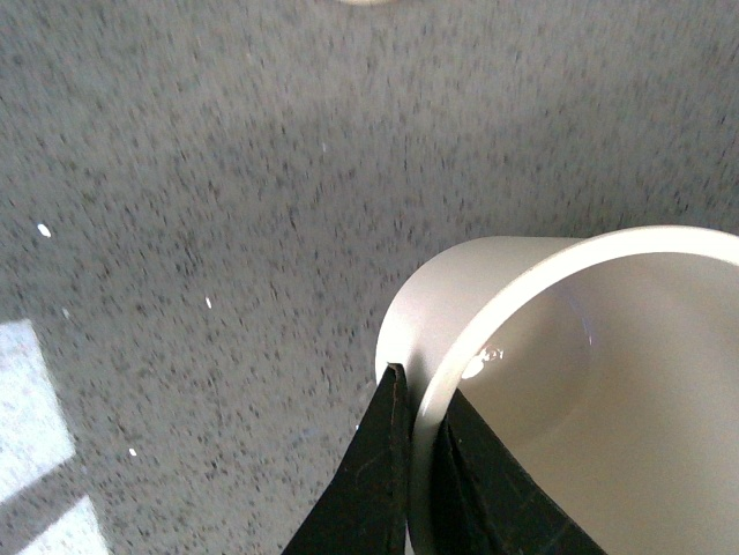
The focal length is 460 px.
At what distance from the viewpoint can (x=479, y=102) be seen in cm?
21.7

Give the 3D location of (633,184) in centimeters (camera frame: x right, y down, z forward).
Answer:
(12.9, -4.9, 22.3)

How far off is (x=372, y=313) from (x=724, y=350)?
0.129 metres

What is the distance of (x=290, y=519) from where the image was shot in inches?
8.11

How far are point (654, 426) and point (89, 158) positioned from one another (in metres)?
0.239

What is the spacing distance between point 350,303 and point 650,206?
154mm

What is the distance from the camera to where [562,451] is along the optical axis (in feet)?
0.512

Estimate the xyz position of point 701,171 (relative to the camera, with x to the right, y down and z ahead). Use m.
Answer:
(0.164, -0.056, 0.225)

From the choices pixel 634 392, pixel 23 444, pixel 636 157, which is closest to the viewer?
pixel 634 392

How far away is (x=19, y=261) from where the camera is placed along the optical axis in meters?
0.199

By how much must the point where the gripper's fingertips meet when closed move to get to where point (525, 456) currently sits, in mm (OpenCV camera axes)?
(46, 39, 59)

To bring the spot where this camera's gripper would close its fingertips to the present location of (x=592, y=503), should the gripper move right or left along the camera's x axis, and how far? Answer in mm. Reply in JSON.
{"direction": "right", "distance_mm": 57}

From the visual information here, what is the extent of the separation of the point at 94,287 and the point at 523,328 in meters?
0.182

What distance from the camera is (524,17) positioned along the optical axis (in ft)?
0.721

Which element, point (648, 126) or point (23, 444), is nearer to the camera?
point (23, 444)

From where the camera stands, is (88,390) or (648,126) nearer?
(88,390)

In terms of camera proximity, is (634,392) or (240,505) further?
(240,505)

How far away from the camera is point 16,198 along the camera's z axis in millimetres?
200

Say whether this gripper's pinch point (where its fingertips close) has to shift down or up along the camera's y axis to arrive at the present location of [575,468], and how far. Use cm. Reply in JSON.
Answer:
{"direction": "down", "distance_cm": 3.8}

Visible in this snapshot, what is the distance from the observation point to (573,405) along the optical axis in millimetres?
165

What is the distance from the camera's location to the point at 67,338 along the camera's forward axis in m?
0.200

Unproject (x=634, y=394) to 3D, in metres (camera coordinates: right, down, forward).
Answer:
(0.084, 0.035, 0.145)

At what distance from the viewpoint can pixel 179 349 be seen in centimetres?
20.3

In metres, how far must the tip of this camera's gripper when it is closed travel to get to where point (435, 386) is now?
0.023

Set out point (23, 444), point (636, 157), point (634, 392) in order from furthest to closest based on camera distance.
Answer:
point (636, 157)
point (23, 444)
point (634, 392)

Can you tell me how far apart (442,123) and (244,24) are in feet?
0.333

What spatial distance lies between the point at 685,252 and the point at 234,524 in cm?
20.3
